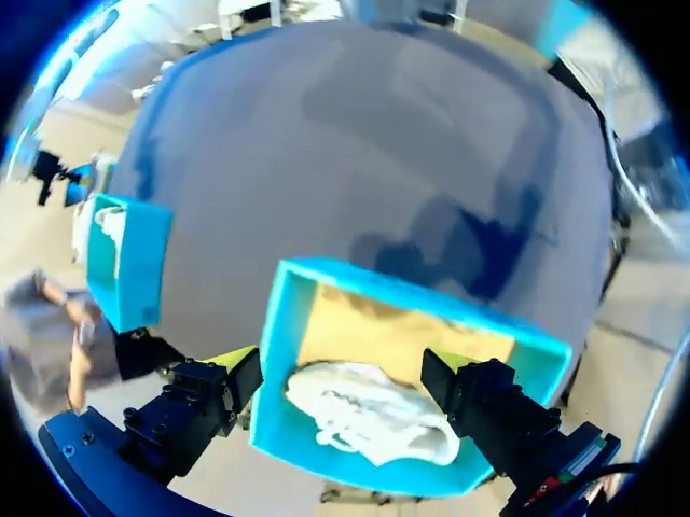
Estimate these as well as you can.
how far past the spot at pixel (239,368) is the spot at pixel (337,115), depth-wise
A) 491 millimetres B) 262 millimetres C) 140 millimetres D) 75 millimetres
B) 262 millimetres
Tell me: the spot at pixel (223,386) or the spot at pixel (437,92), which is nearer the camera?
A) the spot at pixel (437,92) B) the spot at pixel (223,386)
B) the spot at pixel (223,386)
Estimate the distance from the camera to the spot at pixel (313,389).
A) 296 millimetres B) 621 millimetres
A) 296 millimetres
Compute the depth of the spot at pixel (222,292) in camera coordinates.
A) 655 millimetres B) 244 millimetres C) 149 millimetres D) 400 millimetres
D) 400 millimetres
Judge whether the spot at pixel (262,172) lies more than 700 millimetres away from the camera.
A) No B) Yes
A) No
